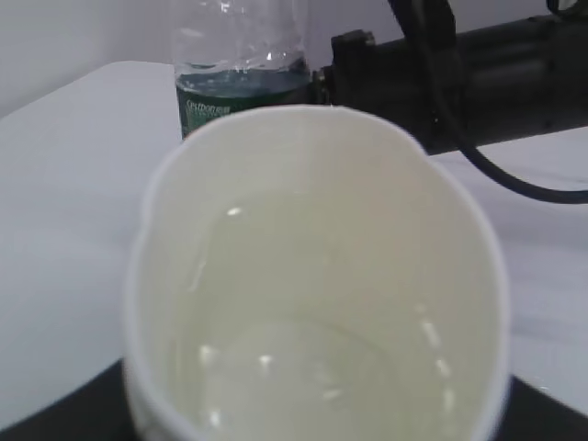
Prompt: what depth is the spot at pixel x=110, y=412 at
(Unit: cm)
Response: Roughly 6.8 centimeters from the viewpoint.

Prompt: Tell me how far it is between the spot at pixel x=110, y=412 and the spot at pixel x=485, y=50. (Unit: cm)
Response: Around 18.5 centimeters.

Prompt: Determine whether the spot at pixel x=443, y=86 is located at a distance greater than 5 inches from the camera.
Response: Yes.

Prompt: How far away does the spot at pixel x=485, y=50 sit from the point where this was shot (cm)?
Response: 18.7 centimeters.

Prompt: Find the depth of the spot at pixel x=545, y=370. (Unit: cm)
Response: I'd say 20.3 centimeters.

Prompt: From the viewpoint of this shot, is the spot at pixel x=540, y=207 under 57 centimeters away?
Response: Yes.

